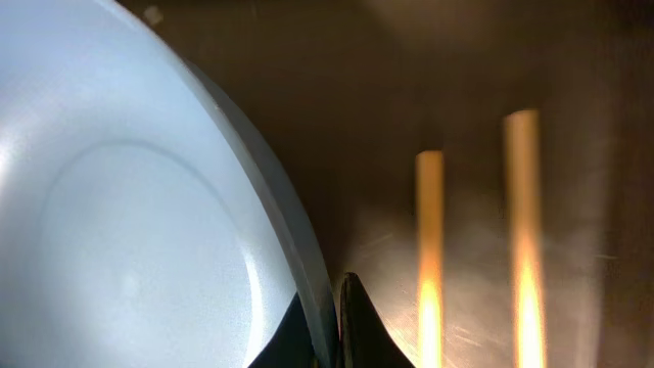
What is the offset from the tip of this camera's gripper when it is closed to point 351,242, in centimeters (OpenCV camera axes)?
(1.1, -1.1, 3.9)

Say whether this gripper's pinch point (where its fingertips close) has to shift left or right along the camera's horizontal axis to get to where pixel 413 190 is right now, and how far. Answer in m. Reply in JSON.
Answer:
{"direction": "right", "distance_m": 0.034}

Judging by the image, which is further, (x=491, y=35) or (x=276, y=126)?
(x=276, y=126)

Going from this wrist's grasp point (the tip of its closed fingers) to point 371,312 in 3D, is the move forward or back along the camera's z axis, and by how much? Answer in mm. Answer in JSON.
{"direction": "back", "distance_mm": 24}

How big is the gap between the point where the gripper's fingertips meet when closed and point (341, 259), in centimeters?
4.1

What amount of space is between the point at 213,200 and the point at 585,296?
136mm

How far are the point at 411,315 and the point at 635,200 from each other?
0.277ft

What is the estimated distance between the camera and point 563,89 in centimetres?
11.1

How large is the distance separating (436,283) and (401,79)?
7.8cm

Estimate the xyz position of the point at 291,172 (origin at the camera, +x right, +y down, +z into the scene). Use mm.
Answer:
(-13, -4, 138)

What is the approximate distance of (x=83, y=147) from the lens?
5.36 inches

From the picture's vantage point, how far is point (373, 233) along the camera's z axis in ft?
0.430

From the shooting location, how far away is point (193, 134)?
0.119 meters

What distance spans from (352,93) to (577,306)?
11.0cm

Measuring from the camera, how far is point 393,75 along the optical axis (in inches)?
4.92

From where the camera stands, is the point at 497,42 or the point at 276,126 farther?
the point at 276,126

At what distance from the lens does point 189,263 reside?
0.422 feet

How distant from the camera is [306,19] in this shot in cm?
13.2

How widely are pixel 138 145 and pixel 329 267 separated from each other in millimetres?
90

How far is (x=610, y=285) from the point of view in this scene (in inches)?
4.36

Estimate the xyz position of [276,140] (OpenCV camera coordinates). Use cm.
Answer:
(-2.0, -1.7, 13.8)

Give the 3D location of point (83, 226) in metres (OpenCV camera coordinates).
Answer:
(-0.103, 0.019, 0.141)

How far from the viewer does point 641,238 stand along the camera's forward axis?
0.107 meters

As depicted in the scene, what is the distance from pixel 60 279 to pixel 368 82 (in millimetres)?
157
